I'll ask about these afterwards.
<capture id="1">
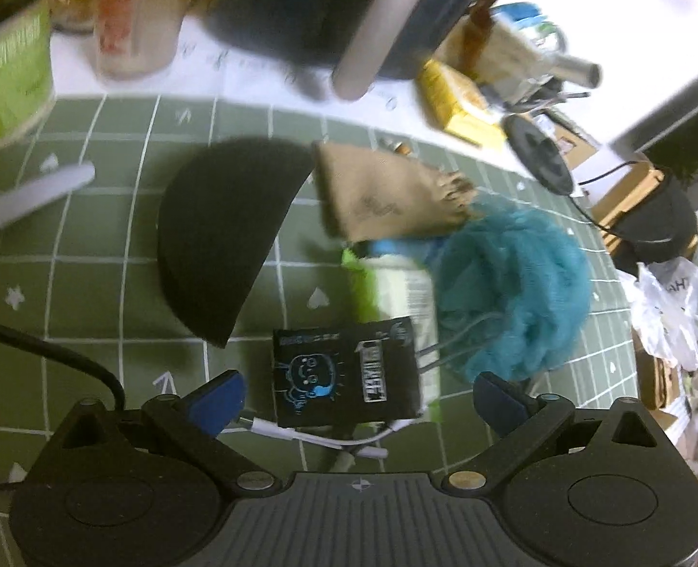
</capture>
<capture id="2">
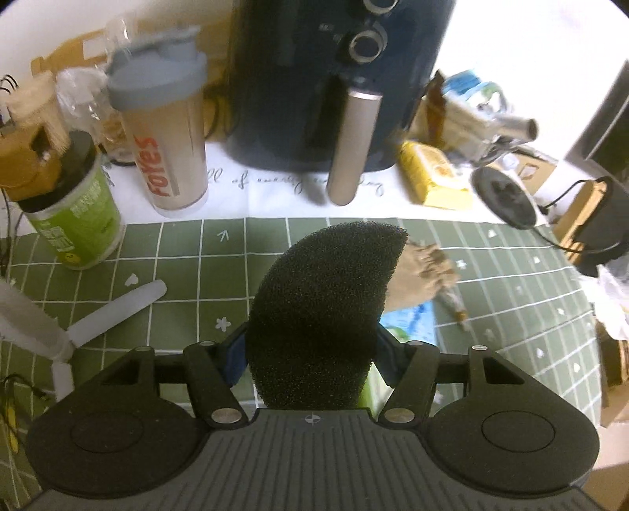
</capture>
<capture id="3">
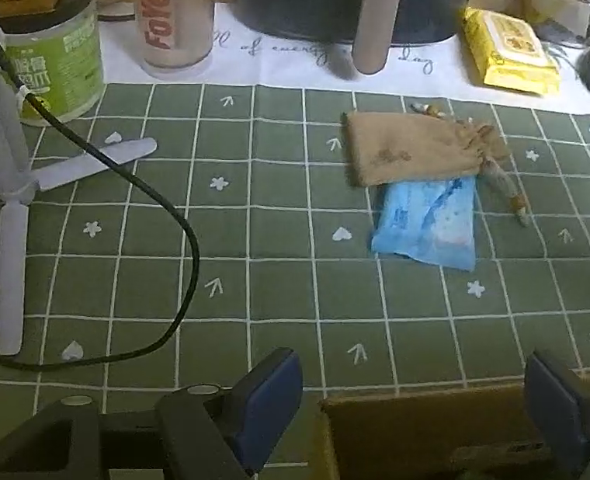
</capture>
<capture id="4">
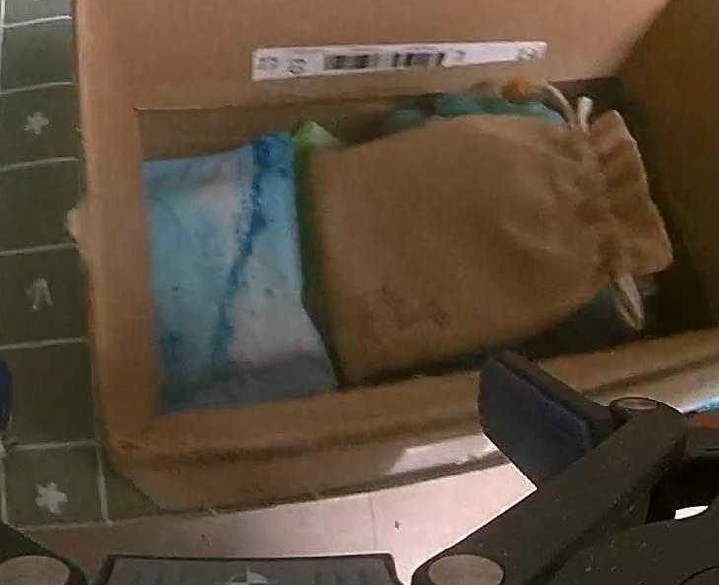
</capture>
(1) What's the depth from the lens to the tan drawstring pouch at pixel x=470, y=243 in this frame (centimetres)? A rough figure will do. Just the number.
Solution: 27
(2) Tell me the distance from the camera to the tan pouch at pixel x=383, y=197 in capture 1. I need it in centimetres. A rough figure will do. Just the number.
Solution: 25
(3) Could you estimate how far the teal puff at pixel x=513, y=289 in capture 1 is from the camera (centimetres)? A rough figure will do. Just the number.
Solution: 19
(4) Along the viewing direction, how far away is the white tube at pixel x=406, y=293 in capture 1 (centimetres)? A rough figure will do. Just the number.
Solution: 21
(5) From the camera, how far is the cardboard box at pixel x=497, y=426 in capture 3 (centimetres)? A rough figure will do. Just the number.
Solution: 22
